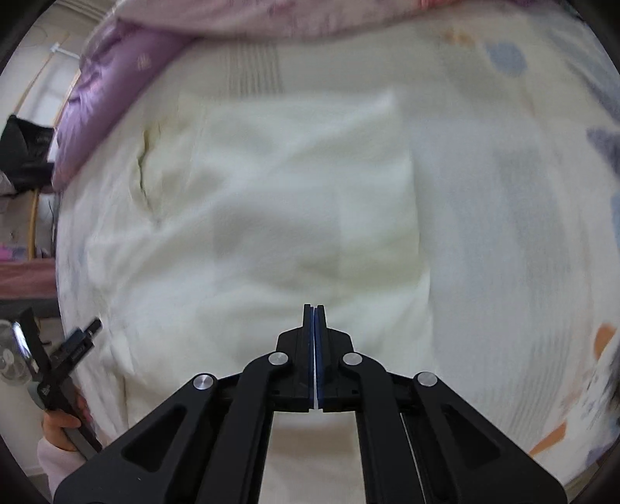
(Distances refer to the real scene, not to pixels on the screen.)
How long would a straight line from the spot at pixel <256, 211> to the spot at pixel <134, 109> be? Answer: ~448mm.
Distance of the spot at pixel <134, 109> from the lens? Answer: ~344mm.
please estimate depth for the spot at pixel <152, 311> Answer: ~241mm.
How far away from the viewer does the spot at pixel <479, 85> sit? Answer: ~174mm.
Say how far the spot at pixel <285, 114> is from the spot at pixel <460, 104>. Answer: ~187mm.
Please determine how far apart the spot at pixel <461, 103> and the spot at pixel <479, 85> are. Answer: ~48mm.
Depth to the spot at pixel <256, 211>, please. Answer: ~205mm.
